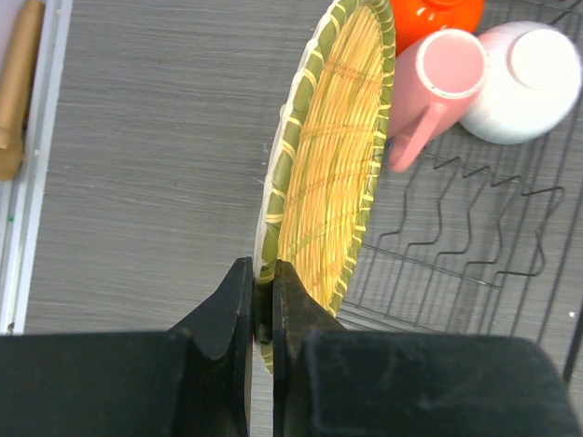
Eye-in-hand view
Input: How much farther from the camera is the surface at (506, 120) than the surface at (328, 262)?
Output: ~7 inches
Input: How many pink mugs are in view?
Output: There is one pink mug.
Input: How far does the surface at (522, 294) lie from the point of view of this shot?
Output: ~17 inches
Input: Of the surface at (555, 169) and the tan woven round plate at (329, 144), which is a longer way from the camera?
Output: the surface at (555, 169)
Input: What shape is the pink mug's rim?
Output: Round, like a circle.
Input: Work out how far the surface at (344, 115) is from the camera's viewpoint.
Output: ~7 inches
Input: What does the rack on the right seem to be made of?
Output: It seems to be made of metal wire.
